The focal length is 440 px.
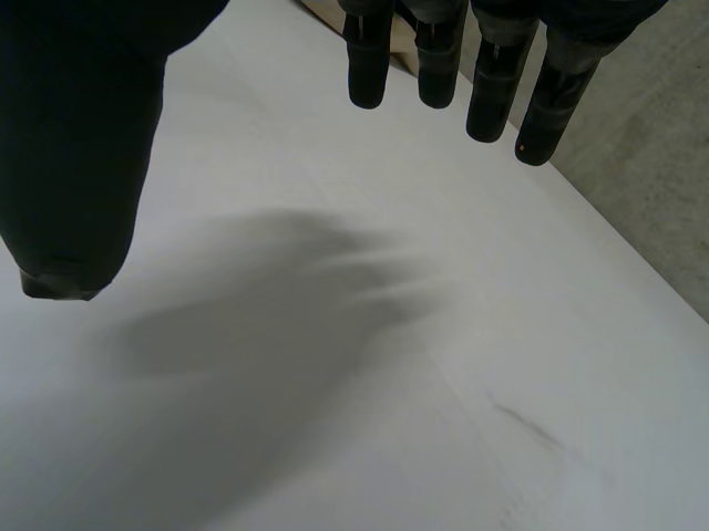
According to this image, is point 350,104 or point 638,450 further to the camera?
point 350,104

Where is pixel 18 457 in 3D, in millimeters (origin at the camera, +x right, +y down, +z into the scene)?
(-84, 50, 110)

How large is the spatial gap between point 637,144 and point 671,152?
0.139ft

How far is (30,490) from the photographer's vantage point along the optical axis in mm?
107

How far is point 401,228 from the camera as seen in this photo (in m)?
0.278

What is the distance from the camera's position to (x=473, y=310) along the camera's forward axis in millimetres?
261

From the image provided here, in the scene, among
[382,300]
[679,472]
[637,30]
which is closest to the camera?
[382,300]

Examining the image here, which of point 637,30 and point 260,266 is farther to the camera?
point 637,30

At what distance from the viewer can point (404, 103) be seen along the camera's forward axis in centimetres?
45.1

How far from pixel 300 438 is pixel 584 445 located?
0.556 feet

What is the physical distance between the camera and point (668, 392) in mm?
334

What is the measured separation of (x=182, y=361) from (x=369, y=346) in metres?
0.082

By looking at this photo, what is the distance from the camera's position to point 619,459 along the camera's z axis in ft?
0.793

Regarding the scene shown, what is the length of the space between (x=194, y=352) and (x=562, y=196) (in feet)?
1.795

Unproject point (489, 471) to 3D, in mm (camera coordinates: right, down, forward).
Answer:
(59, 90, 185)

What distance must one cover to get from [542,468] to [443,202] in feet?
0.646

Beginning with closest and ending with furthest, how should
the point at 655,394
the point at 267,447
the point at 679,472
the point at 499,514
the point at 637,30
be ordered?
the point at 267,447, the point at 499,514, the point at 679,472, the point at 655,394, the point at 637,30

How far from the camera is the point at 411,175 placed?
34.1 cm

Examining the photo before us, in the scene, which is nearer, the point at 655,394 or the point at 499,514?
the point at 499,514

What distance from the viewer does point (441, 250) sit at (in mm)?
287

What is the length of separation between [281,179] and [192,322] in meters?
0.112

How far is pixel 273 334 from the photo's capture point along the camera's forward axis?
172 millimetres

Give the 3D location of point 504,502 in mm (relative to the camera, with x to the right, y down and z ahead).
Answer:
(63, 99, 178)
